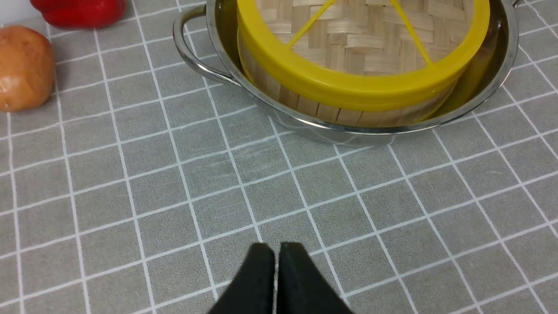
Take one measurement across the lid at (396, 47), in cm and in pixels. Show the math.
Actual size ≈ 19.0 cm
Edges: (247, 47), (479, 47)
Size in pixels = 479 − 247 = 232 px
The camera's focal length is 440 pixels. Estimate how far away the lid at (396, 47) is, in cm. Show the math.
Distance from the camera = focal length × actual size / size in pixels = 440 × 19.0 / 232 = 36.0 cm
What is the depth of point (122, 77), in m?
0.45
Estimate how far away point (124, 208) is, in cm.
37.8
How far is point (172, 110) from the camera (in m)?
0.43
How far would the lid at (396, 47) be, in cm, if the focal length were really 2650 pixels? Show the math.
Distance from the camera = focal length × actual size / size in pixels = 2650 × 19.0 / 232 = 217.0 cm
